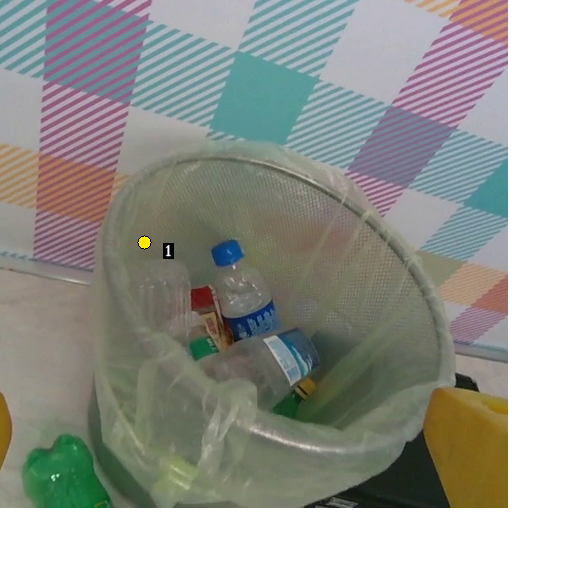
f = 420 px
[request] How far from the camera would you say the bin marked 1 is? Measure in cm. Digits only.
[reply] 35.5
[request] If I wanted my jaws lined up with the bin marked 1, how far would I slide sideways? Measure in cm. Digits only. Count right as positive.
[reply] -5.9
